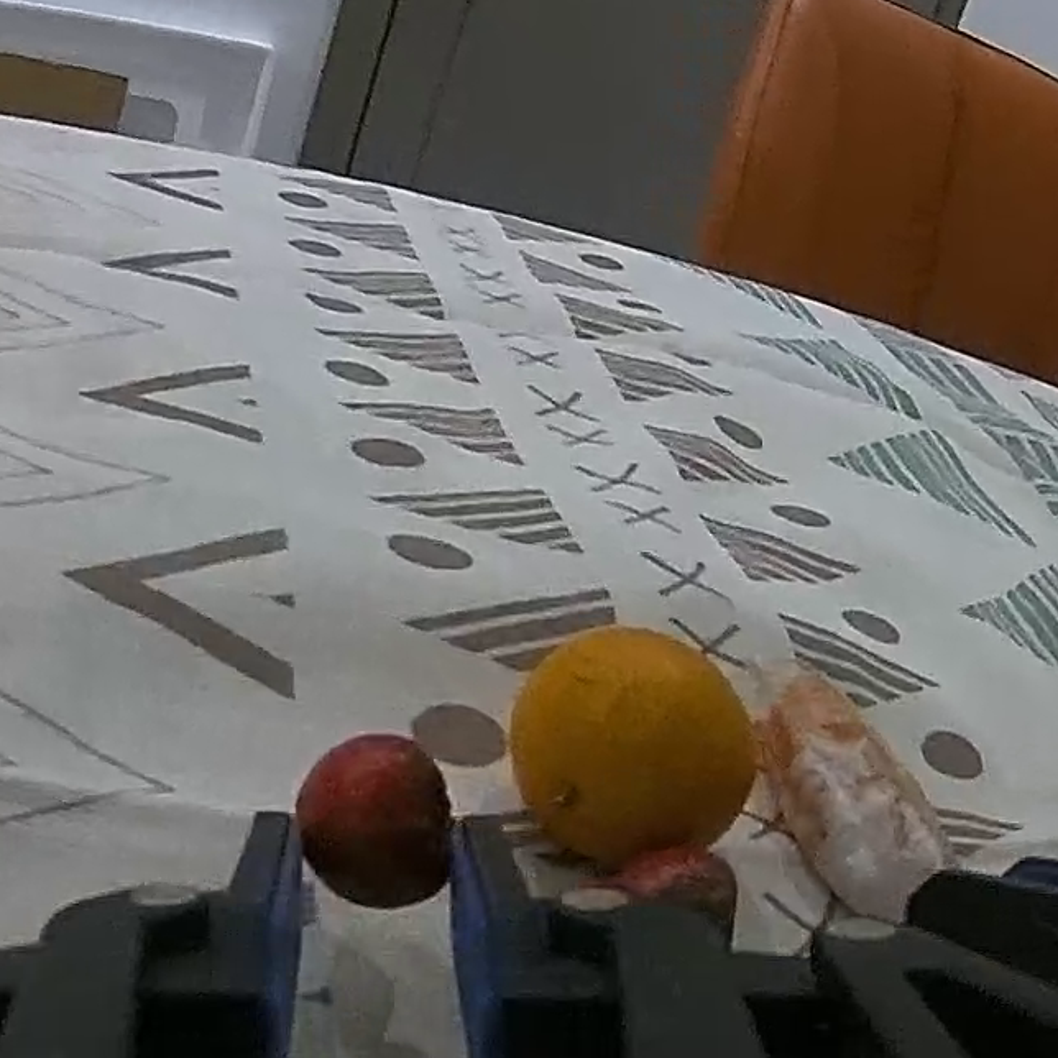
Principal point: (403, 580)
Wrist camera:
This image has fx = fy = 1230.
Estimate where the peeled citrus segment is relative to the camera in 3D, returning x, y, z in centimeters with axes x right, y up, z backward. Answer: (8.8, -4.6, -21.4)
